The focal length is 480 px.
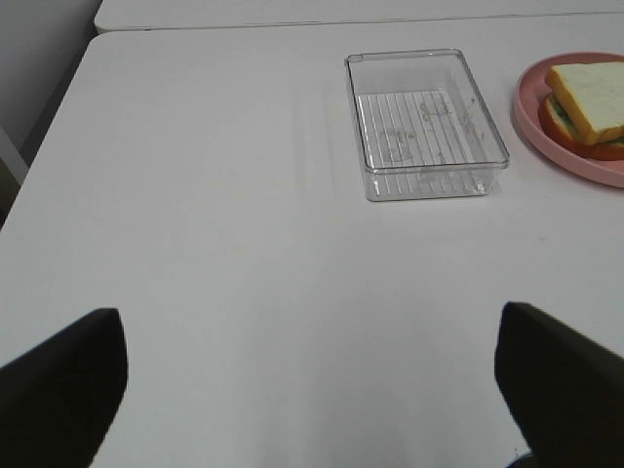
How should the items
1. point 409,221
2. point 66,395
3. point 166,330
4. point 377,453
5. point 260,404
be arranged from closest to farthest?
1. point 66,395
2. point 377,453
3. point 260,404
4. point 166,330
5. point 409,221

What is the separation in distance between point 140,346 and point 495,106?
457 millimetres

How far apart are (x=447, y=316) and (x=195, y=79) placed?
41.8cm

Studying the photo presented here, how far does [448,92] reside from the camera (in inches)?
22.76

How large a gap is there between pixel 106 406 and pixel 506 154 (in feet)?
1.359

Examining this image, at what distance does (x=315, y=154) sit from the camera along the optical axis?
51.8 centimetres

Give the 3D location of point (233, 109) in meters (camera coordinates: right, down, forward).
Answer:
(-0.090, -0.121, 0.567)

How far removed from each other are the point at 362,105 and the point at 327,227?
191mm

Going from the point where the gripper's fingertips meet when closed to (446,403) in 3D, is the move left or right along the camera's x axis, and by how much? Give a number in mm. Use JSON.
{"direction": "right", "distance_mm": 97}

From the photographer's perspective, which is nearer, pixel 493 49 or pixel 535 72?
pixel 535 72

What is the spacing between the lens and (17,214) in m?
0.465

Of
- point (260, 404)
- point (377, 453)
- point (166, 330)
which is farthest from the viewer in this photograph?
point (166, 330)

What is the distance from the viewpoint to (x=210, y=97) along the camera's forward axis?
23.01 inches

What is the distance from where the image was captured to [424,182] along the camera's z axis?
1.506 feet

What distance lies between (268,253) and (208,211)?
7.9 cm

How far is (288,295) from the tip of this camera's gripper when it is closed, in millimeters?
286

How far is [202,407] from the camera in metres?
0.346

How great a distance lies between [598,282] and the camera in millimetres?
410

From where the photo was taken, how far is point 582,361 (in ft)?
0.293

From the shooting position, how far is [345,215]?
1.512 ft

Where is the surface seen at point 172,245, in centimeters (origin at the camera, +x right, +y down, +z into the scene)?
(-12.6, 3.0, 44.0)

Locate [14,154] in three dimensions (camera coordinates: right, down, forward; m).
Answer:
(-0.356, -0.070, 0.585)

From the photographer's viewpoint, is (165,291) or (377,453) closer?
(377,453)

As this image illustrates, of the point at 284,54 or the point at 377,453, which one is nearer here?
the point at 377,453

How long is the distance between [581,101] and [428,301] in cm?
27.5

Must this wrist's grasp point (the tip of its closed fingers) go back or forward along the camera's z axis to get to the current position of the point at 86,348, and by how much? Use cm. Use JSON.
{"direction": "back", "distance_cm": 2.1}

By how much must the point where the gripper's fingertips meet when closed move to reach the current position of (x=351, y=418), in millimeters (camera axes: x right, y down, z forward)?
(29, 113, 218)
